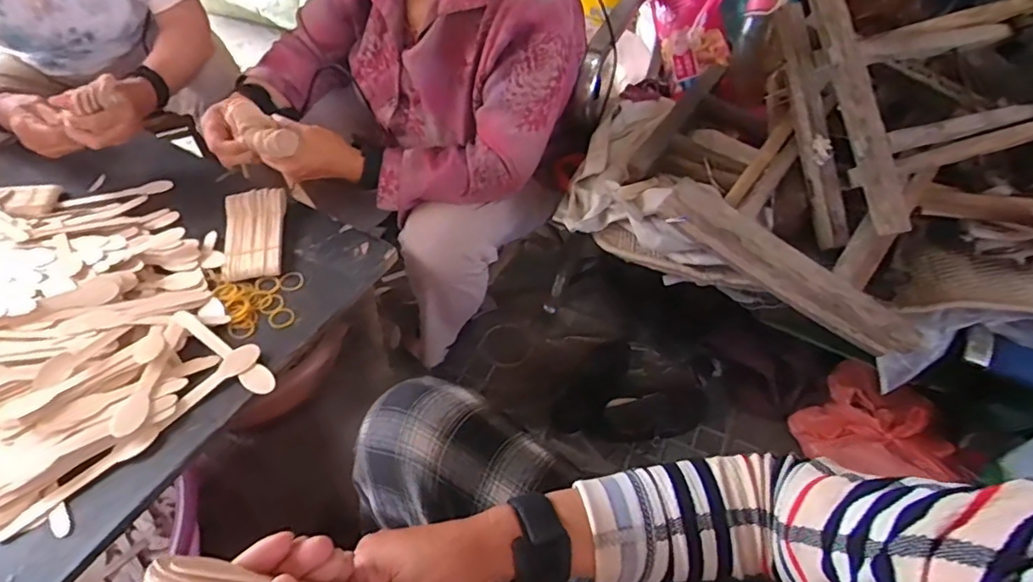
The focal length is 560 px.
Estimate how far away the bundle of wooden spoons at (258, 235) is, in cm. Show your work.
Opposite edges: (256, 189), (252, 278)
True size ≈ 12.2 cm
Apparent size = √((256 - 252)² + (278 - 189)²) = 89 px
Depth = focal length · true size / apparent size = 560 · 12.2 / 89 = 76.8 cm
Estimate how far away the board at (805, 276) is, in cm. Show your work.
Opposite edges: (672, 190), (910, 350)
True size ≈ 33.1 cm
Apparent size = √((910 - 672)² + (350 - 190)²) = 287 px
Depth = focal length · true size / apparent size = 560 · 33.1 / 287 = 64.6 cm
